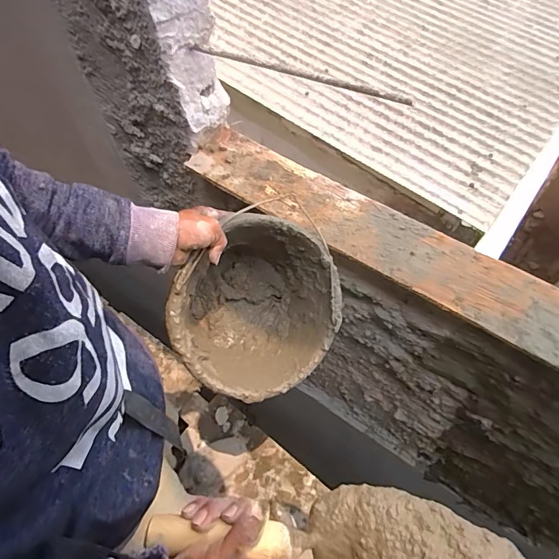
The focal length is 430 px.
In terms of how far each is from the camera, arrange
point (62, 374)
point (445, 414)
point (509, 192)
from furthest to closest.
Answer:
point (509, 192) → point (445, 414) → point (62, 374)

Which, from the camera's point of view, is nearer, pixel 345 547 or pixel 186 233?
pixel 345 547

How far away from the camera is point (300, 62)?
2.296 metres

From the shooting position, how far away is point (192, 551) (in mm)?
351

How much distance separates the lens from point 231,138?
2.599ft

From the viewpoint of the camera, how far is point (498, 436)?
2.668 feet

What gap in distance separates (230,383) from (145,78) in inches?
19.47

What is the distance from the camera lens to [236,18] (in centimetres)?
240.4

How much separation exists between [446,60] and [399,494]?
2.485 m

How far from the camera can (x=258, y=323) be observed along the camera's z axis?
2.393ft

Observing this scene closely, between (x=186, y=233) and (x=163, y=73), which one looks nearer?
(x=186, y=233)

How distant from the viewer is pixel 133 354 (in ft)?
1.804

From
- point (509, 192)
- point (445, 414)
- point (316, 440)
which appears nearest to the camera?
point (445, 414)

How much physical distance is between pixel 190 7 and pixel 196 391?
41.09 inches

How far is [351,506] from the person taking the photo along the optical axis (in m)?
0.401

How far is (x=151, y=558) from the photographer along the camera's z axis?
36.0 centimetres

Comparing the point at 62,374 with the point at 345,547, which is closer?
the point at 62,374

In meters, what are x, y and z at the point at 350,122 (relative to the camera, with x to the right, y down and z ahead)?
(0.352, -0.778, 2.138)

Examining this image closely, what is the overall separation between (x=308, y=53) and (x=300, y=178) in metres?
1.887

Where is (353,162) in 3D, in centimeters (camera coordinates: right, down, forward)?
(35.6, -56.7, 208.4)

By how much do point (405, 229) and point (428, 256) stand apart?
0.057 m

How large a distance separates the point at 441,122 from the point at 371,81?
1.409 feet

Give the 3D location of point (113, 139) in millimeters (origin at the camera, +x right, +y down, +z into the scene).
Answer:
(-340, -286, 878)
